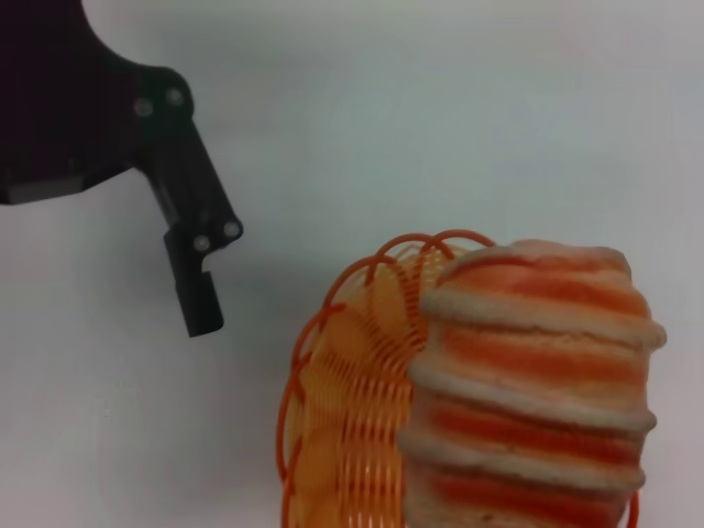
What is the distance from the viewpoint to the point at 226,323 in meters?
0.303

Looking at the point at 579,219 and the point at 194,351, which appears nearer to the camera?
the point at 194,351

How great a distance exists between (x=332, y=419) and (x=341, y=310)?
45 millimetres

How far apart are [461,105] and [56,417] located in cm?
25.4

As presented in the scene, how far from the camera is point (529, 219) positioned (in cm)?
34.7

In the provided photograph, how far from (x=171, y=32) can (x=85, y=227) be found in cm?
12.1

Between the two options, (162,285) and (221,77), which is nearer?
(162,285)

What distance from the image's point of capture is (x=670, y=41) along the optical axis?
1.347ft

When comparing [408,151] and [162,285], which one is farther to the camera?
[408,151]

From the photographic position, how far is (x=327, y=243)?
0.325 meters

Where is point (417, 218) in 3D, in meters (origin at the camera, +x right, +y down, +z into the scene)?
(0.030, -0.024, 0.338)

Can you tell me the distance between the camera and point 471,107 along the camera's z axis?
0.370 metres

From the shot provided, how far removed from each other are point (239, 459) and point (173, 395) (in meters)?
0.039

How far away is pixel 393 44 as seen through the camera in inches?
14.93

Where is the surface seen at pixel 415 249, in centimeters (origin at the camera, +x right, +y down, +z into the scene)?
(2.7, -0.8, 31.5)

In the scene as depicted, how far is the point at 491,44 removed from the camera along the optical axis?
0.390 m

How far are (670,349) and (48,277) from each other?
0.294 meters

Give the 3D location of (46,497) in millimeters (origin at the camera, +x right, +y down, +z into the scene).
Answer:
(-123, 91, 265)

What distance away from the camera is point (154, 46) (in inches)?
13.97

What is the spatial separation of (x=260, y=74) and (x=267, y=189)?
7.0 cm

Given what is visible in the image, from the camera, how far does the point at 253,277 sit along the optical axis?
0.313 m
